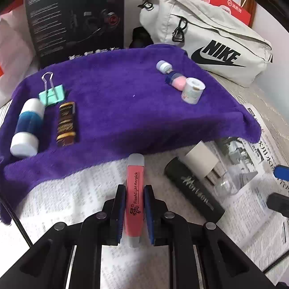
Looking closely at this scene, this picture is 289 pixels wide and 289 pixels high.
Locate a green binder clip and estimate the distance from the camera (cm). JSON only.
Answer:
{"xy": [52, 94], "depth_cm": 16.5}

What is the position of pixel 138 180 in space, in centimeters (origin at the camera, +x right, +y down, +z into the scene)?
(-0.5, 3.3, 11.9)

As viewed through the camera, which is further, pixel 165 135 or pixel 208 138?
pixel 208 138

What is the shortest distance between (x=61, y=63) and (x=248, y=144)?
355mm

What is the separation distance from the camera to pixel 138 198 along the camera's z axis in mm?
111

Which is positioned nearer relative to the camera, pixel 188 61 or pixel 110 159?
pixel 110 159

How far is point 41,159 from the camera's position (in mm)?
93

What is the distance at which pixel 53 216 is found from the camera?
100mm

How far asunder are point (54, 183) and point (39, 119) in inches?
3.28

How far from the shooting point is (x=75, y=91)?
0.618ft

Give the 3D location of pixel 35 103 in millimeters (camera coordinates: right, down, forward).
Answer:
(-141, -58, 131)

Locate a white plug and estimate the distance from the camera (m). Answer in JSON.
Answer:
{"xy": [201, 161], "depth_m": 0.122}

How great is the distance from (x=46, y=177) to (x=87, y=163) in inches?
1.90

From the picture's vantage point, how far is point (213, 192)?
13.0 cm

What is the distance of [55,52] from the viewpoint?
205mm

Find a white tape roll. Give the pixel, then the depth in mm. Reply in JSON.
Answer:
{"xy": [193, 90], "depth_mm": 173}

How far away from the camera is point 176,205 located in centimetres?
12.1

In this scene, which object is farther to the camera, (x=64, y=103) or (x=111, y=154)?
(x=64, y=103)

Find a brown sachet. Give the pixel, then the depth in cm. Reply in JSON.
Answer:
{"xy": [66, 124], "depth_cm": 14.1}

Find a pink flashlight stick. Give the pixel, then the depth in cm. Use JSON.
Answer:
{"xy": [135, 195], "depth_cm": 11.2}

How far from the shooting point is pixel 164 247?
0.097 meters

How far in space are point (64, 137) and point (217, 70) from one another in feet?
1.152

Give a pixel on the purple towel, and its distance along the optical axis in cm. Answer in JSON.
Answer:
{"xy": [127, 111], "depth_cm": 17.1}
